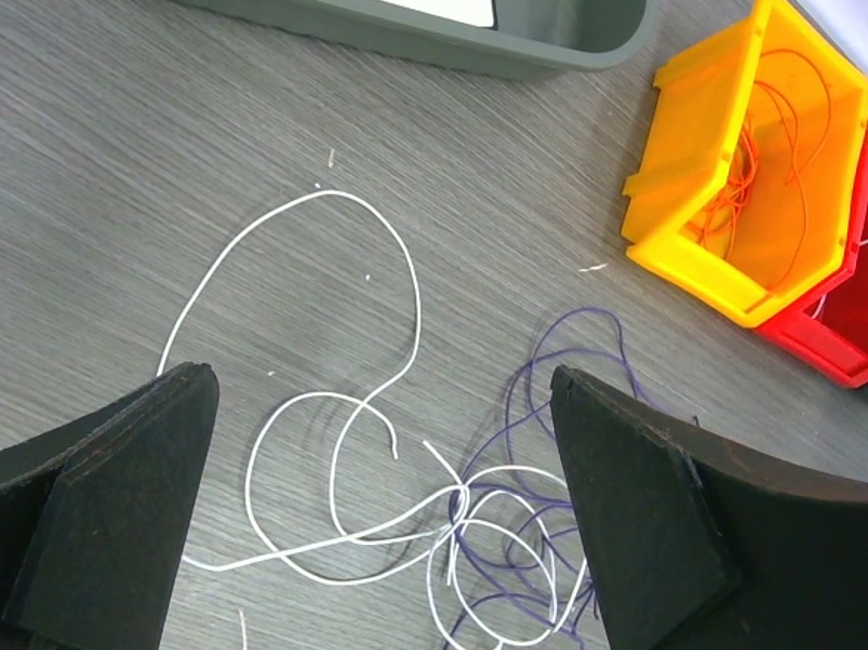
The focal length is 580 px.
Looking down the gripper's axis, the fingertips are behind the yellow bin @ 787,246 by 7.8 in.
The side offset from the fingertips to the yellow bin @ 787,246 works out to 10.7 in right.
In the pointing direction, the distance still to close between the jaws and the red bin @ 813,322 is 6.4 in.
The side of the gripper that the red bin @ 813,322 is on is the right.
